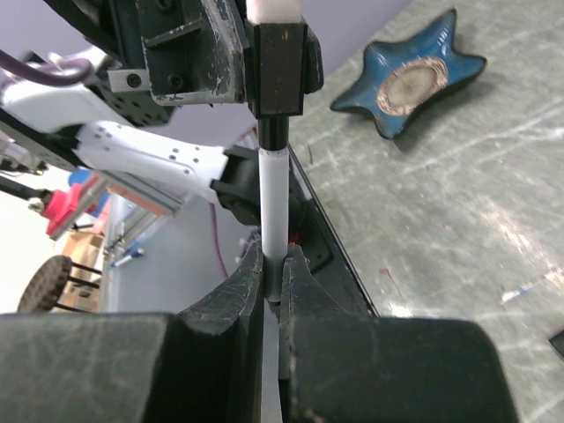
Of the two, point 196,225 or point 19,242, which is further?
point 19,242

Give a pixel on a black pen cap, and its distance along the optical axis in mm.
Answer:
(274, 133), 96 mm

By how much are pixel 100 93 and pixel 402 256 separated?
0.34 meters

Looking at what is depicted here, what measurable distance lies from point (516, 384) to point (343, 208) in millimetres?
276

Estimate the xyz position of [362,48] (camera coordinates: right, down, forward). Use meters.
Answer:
(0.139, -0.304, 0.648)

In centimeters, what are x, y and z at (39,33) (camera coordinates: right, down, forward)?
(-37.8, -26.7, 52.0)

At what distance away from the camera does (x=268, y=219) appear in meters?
0.12

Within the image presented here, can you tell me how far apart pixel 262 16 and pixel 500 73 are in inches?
18.38

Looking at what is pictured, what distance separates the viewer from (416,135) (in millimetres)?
469

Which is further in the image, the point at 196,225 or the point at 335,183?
the point at 196,225

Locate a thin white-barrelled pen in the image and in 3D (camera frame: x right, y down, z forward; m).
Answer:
[274,198], at (-0.005, -0.004, 0.112)

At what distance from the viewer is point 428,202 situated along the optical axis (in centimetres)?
41.1

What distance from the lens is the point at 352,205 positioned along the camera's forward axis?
1.577 feet

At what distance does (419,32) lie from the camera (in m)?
0.51

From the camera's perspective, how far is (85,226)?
230.7cm

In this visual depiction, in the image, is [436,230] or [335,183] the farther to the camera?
[335,183]

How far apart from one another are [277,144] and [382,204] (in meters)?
0.37

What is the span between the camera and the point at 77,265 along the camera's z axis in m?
1.71

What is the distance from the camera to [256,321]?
0.251 ft
